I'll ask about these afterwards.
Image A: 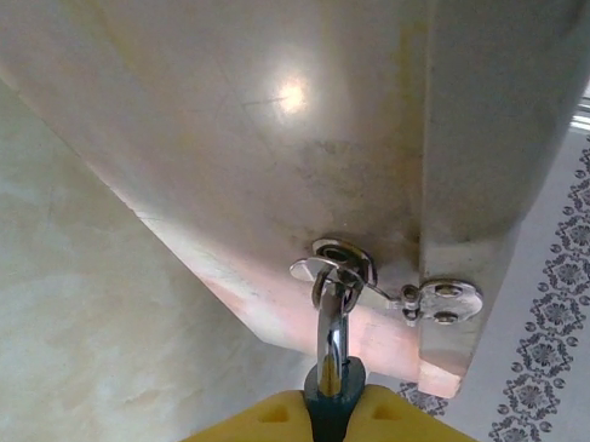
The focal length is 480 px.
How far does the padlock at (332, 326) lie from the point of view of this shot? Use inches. 3.2 inches.
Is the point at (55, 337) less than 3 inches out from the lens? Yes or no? No.
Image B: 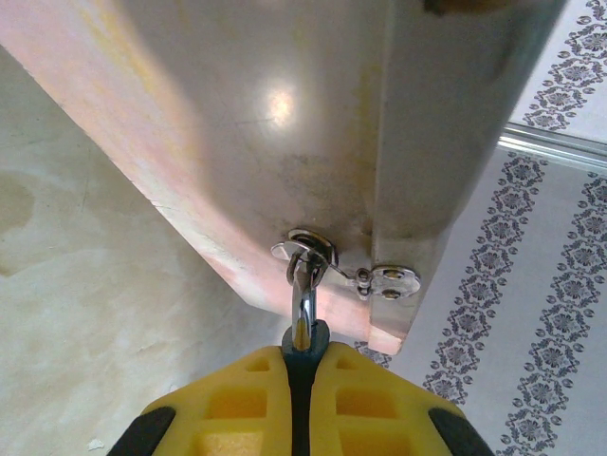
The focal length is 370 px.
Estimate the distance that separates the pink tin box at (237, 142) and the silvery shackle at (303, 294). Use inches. 1.4 inches.
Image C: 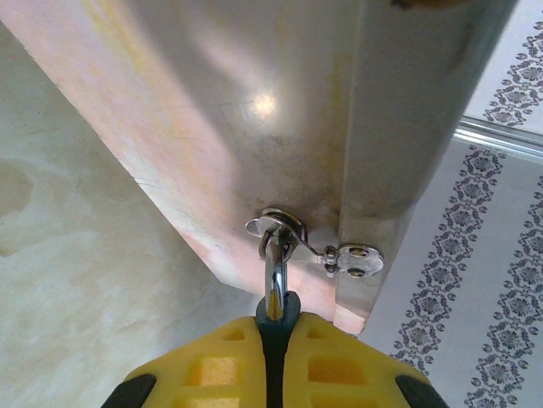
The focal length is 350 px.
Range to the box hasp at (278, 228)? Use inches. 3.5 inches.
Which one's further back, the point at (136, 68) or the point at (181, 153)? The point at (181, 153).
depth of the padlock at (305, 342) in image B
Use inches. 3.2 inches.
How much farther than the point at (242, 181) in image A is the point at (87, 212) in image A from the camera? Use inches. 2.3 inches.
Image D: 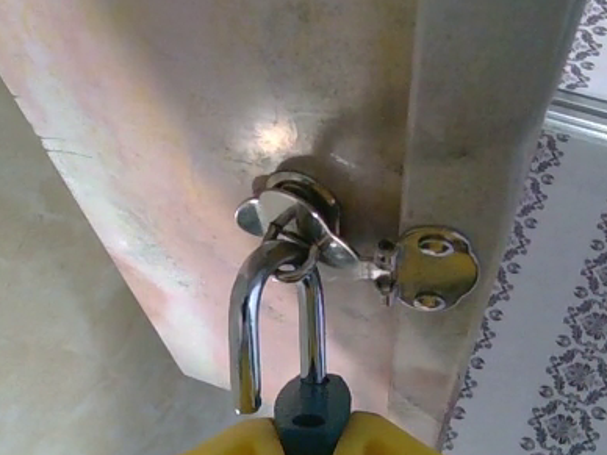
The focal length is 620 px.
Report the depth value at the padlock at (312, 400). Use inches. 3.6 inches.
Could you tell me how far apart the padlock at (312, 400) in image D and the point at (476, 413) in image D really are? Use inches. 25.0 inches.
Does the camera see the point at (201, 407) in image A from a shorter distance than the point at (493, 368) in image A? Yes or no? Yes.
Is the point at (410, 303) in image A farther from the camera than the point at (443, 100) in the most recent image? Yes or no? Yes.
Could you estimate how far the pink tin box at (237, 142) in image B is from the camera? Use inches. 2.6 inches.
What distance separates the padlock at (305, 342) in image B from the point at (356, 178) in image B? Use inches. 1.6 inches.
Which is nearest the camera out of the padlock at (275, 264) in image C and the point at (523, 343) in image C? The padlock at (275, 264) in image C.
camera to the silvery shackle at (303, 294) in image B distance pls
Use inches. 3.2 inches.
